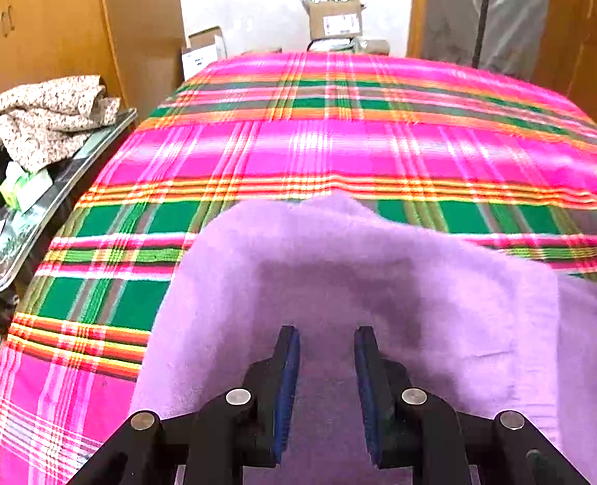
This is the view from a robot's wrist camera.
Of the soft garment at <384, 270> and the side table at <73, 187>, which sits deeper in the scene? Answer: side table
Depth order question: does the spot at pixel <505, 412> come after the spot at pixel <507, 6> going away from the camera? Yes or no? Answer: No.
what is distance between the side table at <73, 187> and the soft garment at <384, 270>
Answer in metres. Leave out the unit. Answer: 0.684
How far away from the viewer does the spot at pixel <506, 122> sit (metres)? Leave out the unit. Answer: 0.336
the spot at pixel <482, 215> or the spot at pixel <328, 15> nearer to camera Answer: spot at pixel <482, 215>
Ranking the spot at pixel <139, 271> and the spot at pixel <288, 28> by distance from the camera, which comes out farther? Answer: spot at pixel <288, 28>
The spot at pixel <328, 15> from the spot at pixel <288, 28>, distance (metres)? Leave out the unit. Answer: 0.216
